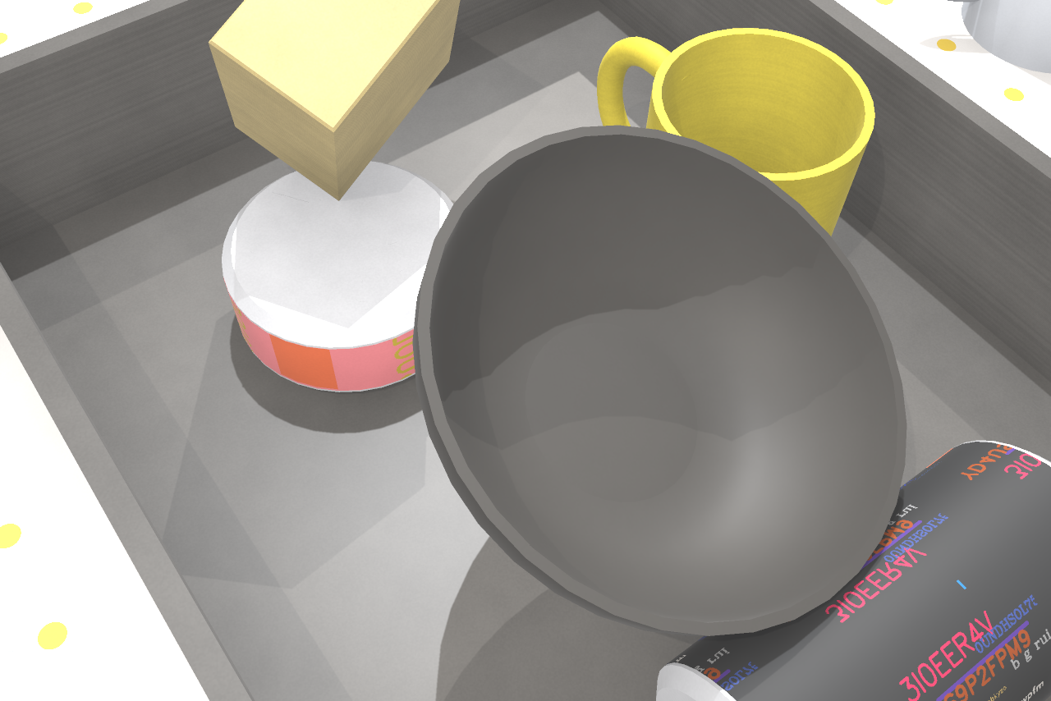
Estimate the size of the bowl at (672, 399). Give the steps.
Real size ~ 13.8 cm
Endpoints: (470, 184), (845, 584)
Apparent size = sqrt((845 - 470)**2 + (584 - 184)**2) = 548 px
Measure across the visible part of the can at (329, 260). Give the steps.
Real size ~ 7.0 cm
Endpoints: (302, 385), (345, 193)
Apparent size = sqrt((345 - 302)**2 + (385 - 193)**2) = 197 px
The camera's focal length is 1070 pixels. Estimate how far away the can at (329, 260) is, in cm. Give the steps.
Distance from the camera = focal length * real size / apparent size = 1070 * 7.0 / 197 = 38.0 cm
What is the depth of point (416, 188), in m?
0.384
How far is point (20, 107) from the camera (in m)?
0.373
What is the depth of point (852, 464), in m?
0.301
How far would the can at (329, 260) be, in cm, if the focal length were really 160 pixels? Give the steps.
Distance from the camera = focal length * real size / apparent size = 160 * 7.0 / 197 = 5.7 cm
